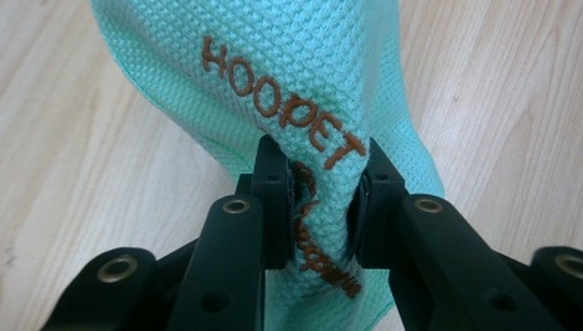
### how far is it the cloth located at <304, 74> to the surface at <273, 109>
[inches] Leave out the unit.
0.5

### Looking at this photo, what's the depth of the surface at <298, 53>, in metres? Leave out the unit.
0.081

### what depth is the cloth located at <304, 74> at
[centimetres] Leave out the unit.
8.2

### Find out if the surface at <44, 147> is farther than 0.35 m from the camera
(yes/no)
No.

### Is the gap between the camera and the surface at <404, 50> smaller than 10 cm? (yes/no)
No.

